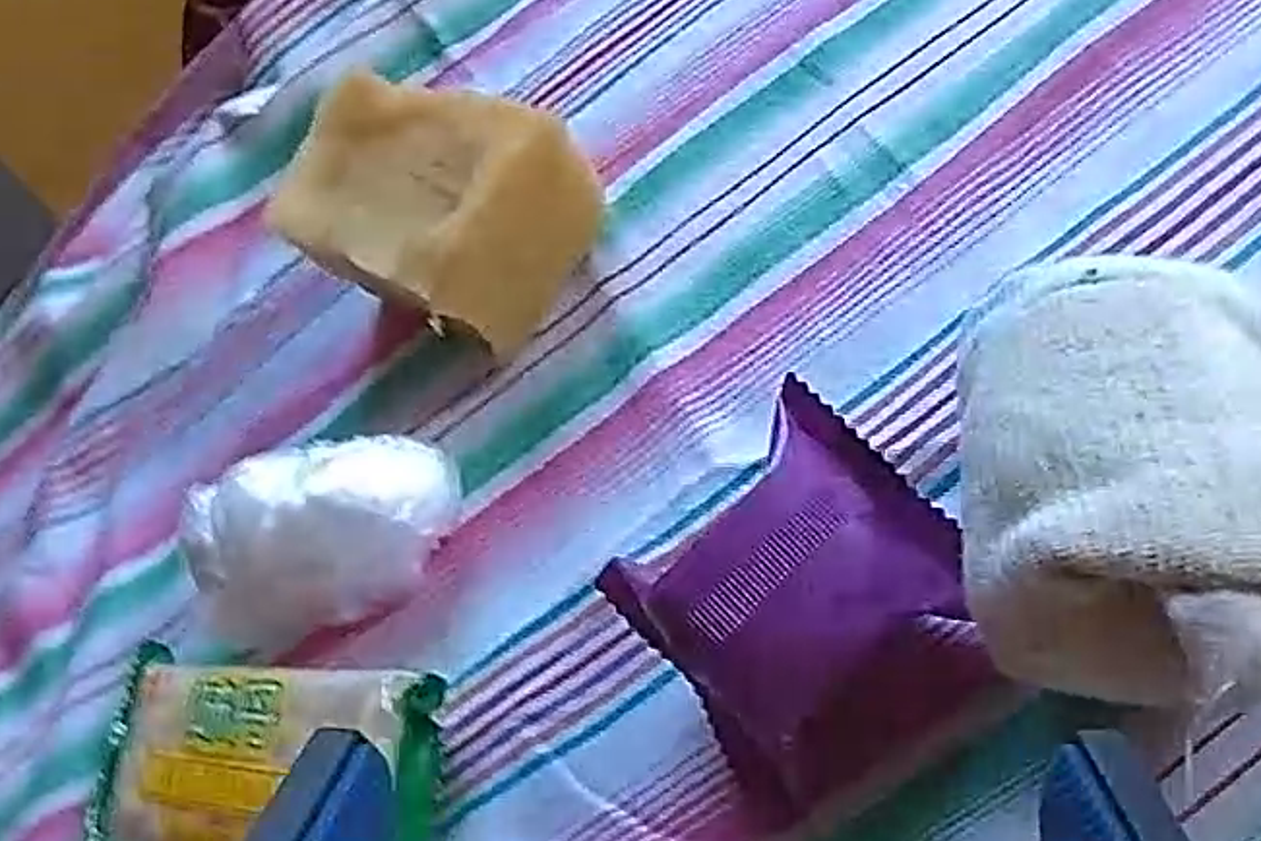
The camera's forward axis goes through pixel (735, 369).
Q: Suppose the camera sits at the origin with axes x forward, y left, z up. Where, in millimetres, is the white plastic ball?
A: [260, 89, -24]
